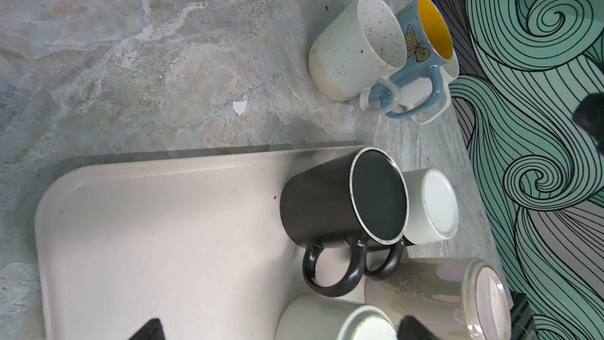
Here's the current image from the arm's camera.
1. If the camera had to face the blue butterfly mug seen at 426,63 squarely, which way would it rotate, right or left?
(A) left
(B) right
B
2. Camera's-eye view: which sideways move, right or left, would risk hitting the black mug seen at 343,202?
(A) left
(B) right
B
